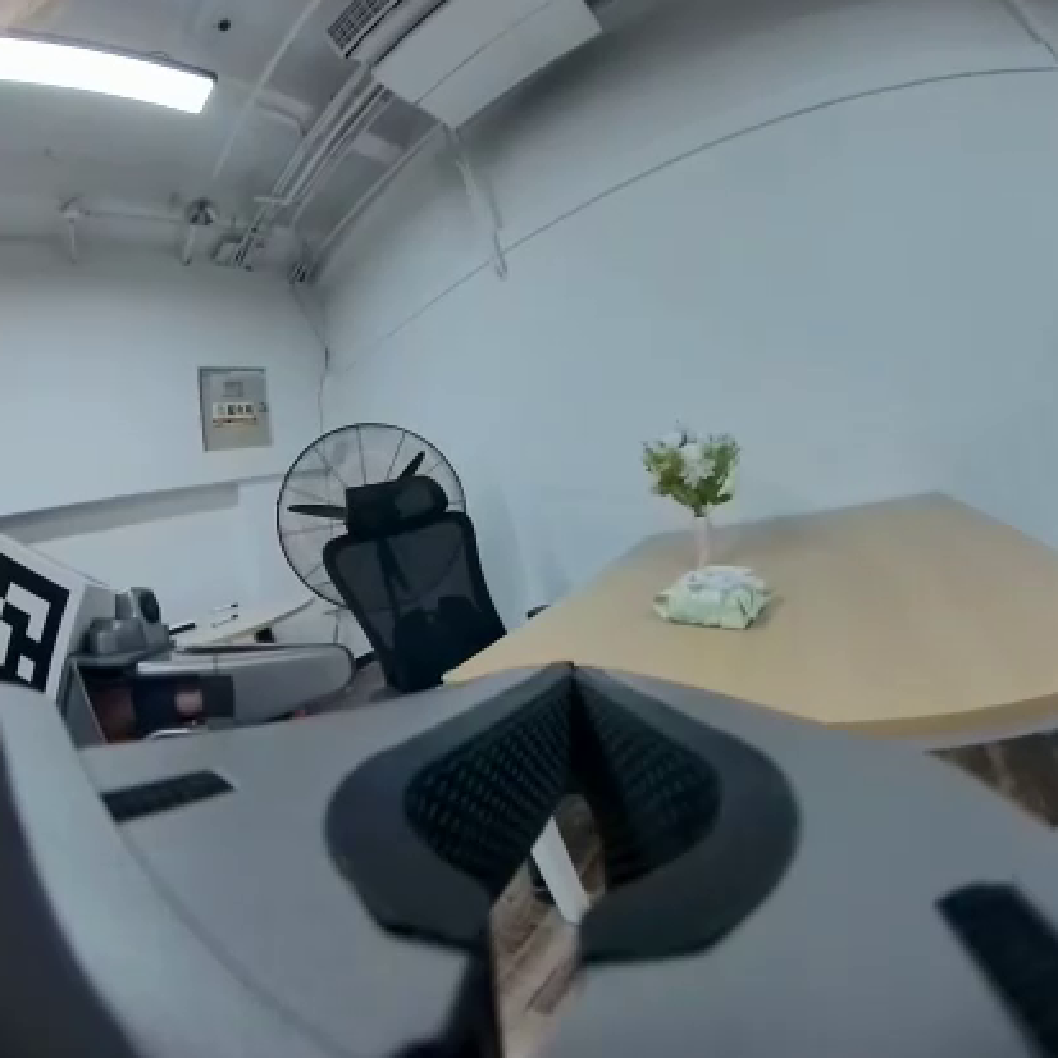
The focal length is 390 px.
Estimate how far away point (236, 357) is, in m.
1.958
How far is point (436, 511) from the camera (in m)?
1.270
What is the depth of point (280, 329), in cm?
222.6
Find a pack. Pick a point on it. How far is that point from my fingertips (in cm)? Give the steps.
Where the fingertips would meet: at (564, 665), depth ≈ 10.7 cm
Pack: at (708, 595), depth ≈ 58.0 cm
Forward = object depth - fingertip depth = 58.0 - 10.7 = 47.3 cm
Right of the fingertips ≈ 19.5 cm
Down from the fingertips ≈ 12.3 cm
Total distance = √(forward² + right² + down²) = √(47.3² + 19.5² + 12.3²) = 52.6 cm
